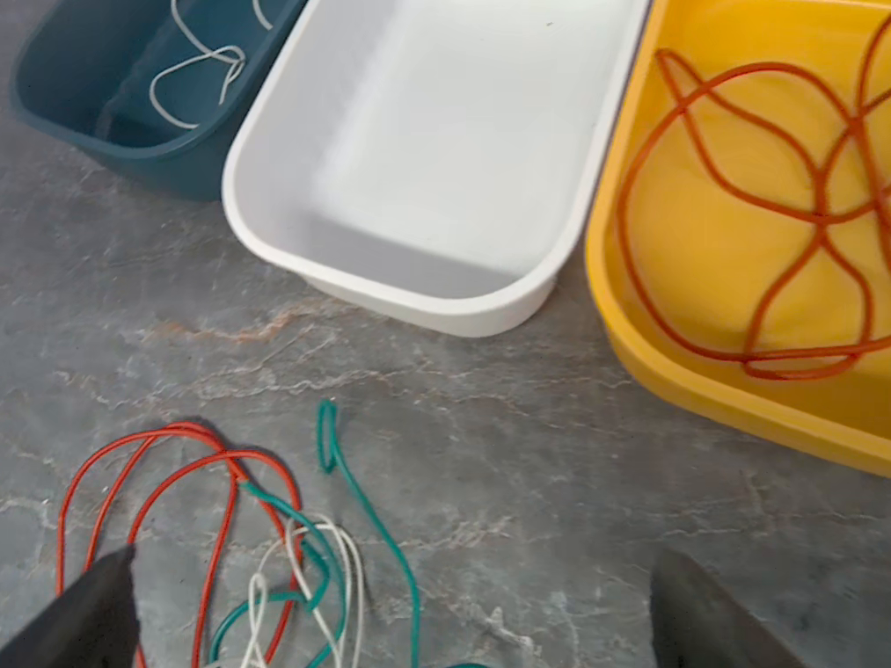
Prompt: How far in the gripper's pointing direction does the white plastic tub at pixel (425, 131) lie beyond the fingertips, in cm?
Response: 26.8 cm

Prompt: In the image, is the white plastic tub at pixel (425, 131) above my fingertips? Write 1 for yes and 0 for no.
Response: 1

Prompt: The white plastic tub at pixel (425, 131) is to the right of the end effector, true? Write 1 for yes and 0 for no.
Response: 1

